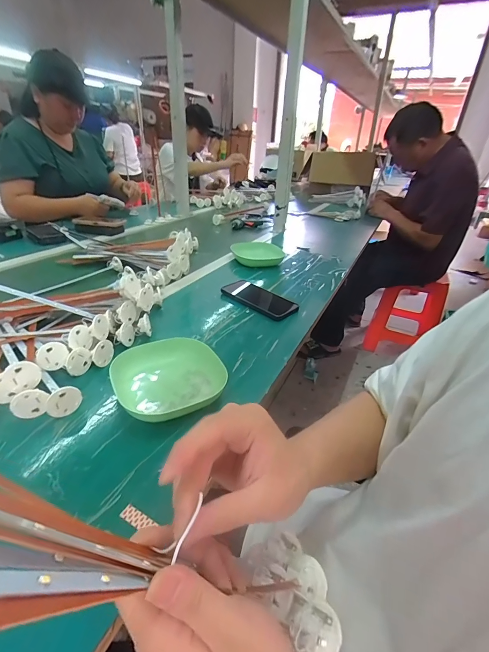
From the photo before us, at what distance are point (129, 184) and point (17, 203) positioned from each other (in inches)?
17.03

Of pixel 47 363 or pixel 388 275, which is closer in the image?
pixel 47 363

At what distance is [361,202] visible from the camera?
180.4 centimetres

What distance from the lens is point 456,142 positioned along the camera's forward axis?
131.8 cm

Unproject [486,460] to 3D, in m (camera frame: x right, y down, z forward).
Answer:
(0.154, 0.086, 0.201)

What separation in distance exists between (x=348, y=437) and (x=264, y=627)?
0.19 meters

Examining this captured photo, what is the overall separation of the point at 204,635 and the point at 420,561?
161 millimetres

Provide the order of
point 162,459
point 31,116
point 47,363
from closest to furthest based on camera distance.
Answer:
point 162,459 → point 47,363 → point 31,116

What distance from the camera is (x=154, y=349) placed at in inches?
18.65

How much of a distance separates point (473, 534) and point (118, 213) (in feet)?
5.06

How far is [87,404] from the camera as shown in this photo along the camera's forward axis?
1.327ft

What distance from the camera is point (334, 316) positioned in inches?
72.88

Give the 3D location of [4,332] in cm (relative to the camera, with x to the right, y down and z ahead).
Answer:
(-38.6, 1.1, 50.6)

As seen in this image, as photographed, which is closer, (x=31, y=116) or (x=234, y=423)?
(x=234, y=423)

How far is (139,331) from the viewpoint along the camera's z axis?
0.53m

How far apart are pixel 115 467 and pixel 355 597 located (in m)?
0.26

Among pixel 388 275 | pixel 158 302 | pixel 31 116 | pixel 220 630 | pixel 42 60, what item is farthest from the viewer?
pixel 388 275

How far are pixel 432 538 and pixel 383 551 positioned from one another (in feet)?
0.19

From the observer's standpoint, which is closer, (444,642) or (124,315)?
(444,642)

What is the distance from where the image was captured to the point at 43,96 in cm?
119.7

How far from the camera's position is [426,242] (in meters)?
1.46

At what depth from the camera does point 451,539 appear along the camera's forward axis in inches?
8.15

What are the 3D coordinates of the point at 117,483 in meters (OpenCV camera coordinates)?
(-0.127, 0.158, 0.317)
